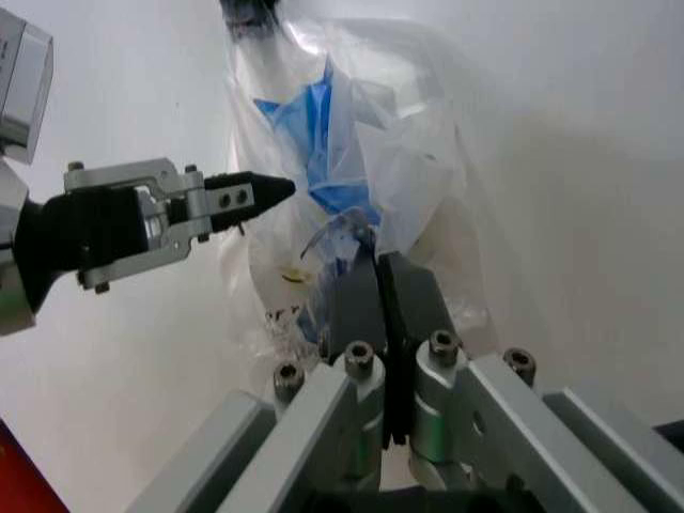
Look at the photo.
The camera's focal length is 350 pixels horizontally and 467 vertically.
Prompt: How far away from the viewer does point 180,93 sit in cm?
Response: 39.9

Prompt: Depth reading at point 601,340 in cm?
Response: 36.3

Prompt: Let me check the distance from point 503,311 to point 595,52. Measure in cm.
Response: 19.9

Prompt: Is point 439,437 located more distant from the camera compared to point 501,188?
Response: No

Prompt: How much more depth does point 111,301 have than point 595,52 in cm?
Response: 22.5

Prompt: Any idea how far point 501,188 is from point 111,301 in cm?
Response: 55.0

